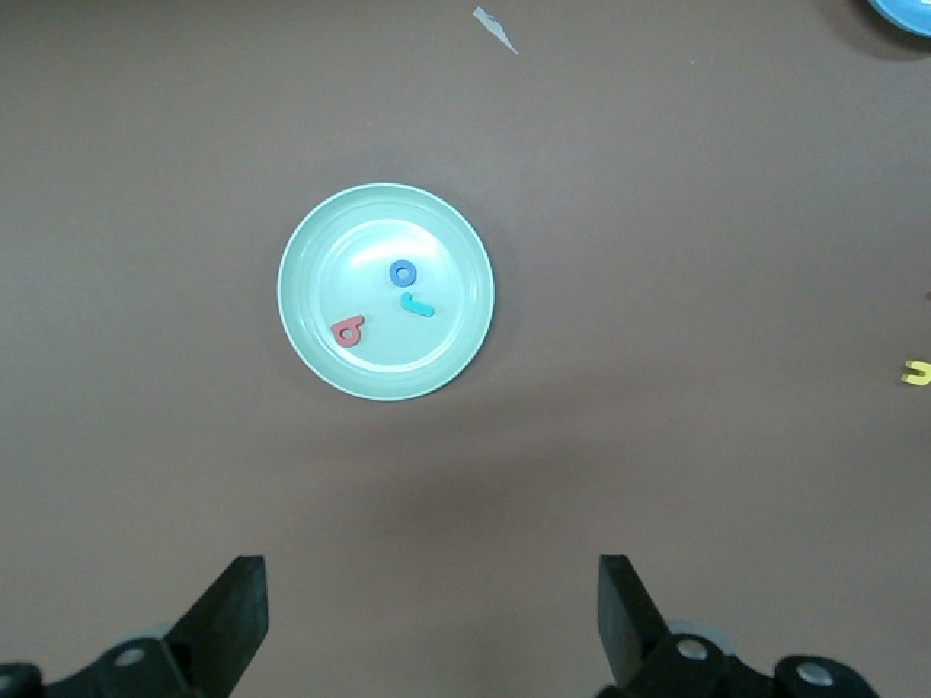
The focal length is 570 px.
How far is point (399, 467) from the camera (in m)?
0.56
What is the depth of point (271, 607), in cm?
57.7
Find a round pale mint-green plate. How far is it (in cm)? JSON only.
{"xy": [418, 341], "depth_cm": 53.8}
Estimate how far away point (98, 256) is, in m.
0.53
